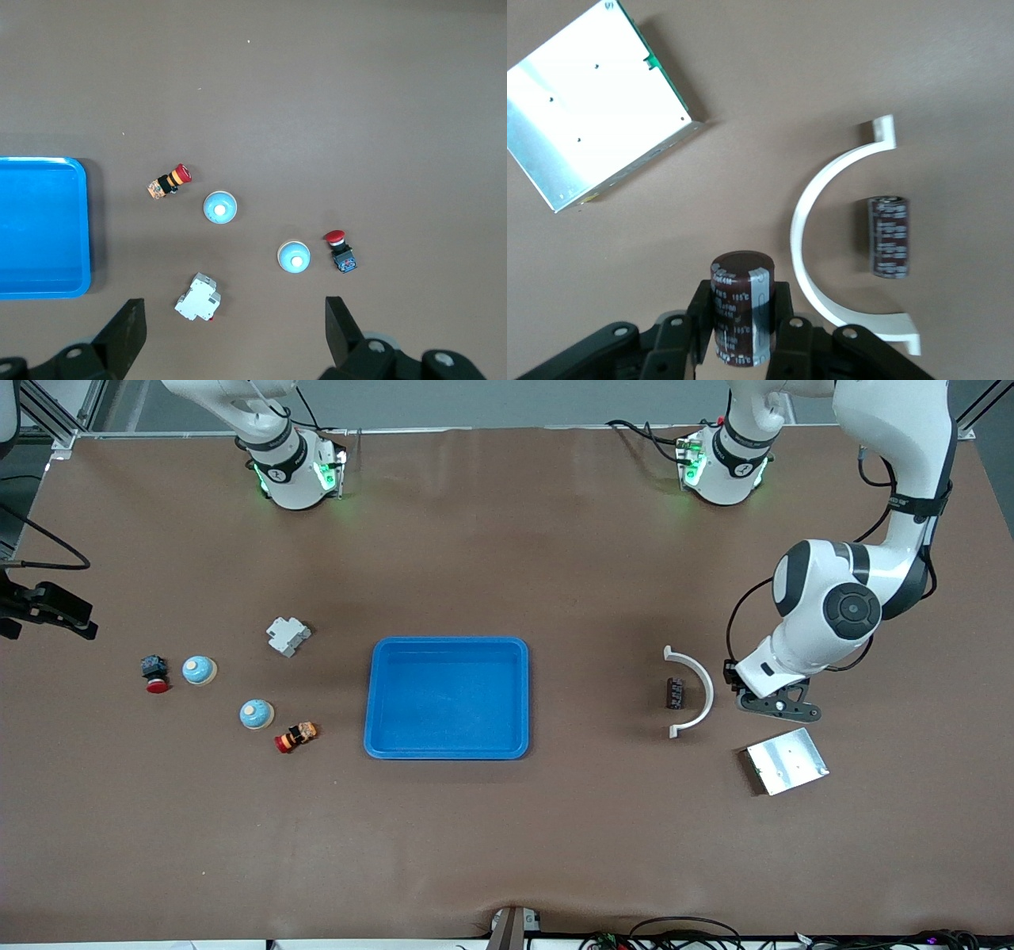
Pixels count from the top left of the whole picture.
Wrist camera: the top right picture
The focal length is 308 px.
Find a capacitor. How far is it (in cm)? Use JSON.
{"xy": [738, 319], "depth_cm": 13.1}
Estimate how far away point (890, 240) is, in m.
0.234
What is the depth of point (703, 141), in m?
0.256
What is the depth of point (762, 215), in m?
0.264
